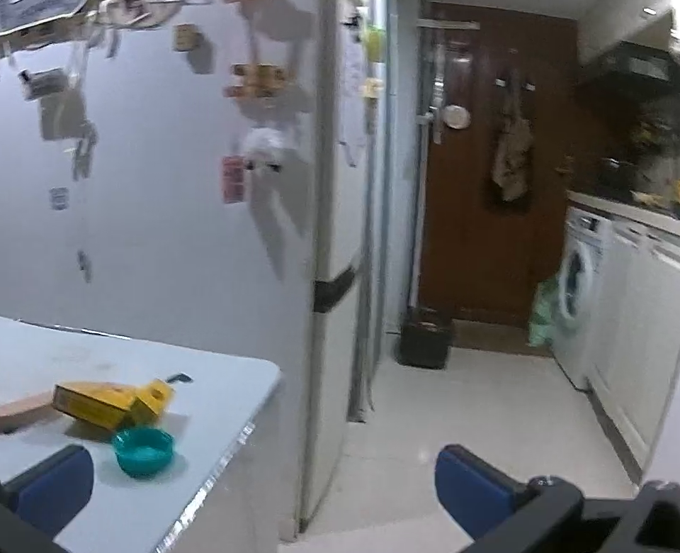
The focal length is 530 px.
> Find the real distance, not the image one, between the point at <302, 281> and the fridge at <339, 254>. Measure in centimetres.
15 cm
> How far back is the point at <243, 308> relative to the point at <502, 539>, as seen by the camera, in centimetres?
111 cm
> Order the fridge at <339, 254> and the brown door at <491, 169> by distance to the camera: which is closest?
The fridge
